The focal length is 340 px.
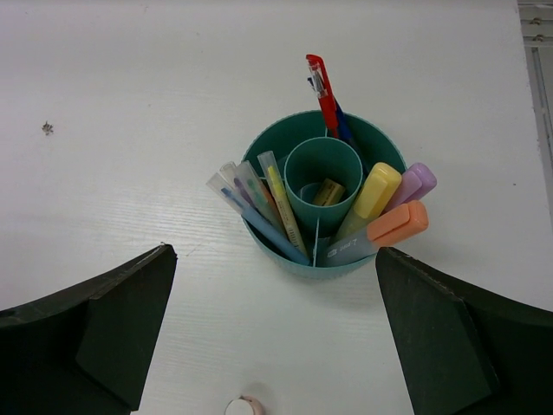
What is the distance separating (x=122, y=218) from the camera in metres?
0.396

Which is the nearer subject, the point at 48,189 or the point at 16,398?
the point at 16,398

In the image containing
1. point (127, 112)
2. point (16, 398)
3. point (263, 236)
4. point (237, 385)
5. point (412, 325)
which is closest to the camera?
point (16, 398)

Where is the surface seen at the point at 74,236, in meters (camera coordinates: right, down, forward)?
(-0.235, 0.034, 0.393)

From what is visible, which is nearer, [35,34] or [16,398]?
[16,398]

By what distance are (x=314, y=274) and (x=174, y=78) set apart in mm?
332

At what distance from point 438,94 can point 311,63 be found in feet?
0.756

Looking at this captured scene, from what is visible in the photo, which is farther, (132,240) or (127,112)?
(127,112)

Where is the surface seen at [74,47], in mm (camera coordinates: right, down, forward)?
(-297, -236, 493)

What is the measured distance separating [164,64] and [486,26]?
1.436 feet

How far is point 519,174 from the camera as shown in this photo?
37.9cm

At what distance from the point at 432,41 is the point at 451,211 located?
0.783ft

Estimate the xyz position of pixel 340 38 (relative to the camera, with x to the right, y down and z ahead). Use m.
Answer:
(0.087, -0.230, 0.461)

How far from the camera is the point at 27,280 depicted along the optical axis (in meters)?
0.380

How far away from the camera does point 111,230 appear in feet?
1.289

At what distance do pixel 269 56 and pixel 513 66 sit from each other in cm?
31.1

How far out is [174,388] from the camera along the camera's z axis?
0.332m

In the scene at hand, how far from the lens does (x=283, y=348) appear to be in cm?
33.8

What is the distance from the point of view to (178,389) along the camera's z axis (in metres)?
0.332

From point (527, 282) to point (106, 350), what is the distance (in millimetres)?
390

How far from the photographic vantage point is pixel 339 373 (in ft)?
1.070

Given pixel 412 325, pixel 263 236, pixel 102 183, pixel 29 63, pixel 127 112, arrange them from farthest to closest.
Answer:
1. pixel 29 63
2. pixel 127 112
3. pixel 102 183
4. pixel 263 236
5. pixel 412 325

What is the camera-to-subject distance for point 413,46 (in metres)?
0.447
